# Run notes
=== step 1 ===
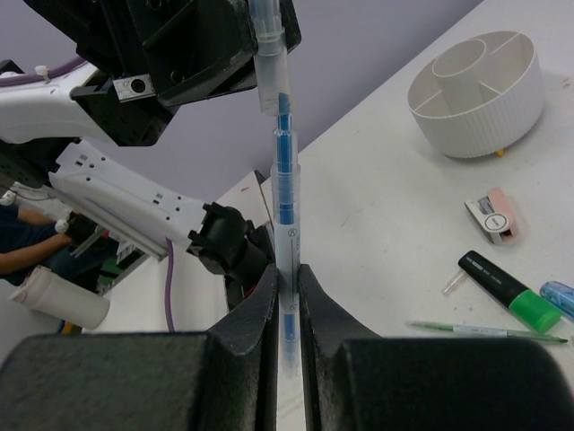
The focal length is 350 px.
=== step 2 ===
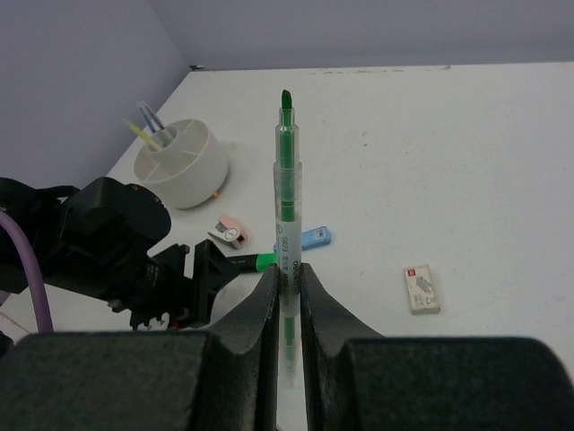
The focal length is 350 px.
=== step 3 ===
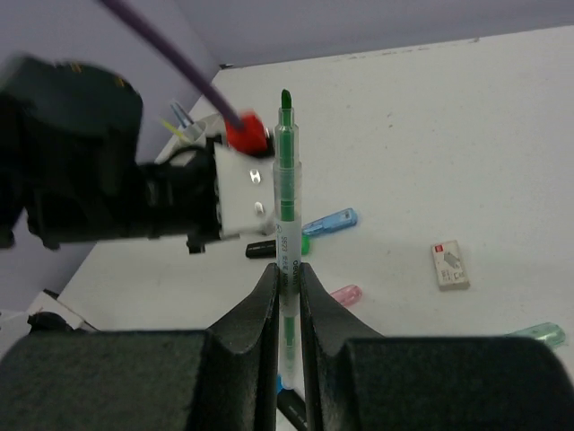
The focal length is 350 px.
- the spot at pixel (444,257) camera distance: 41 cm
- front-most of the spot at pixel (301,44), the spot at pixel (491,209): The spot at pixel (491,209)
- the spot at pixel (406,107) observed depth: 59 cm
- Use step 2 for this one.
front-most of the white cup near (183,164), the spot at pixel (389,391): The spot at pixel (389,391)
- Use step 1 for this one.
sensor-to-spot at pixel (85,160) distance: 44 cm
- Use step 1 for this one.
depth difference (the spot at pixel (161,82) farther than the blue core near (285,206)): 2 cm
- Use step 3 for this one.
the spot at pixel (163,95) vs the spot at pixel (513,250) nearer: The spot at pixel (513,250)
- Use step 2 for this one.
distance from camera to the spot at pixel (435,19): 61 cm
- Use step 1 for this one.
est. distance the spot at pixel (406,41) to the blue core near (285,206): 73 cm
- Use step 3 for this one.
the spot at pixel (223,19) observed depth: 86 cm
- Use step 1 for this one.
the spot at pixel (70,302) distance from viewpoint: 81 cm
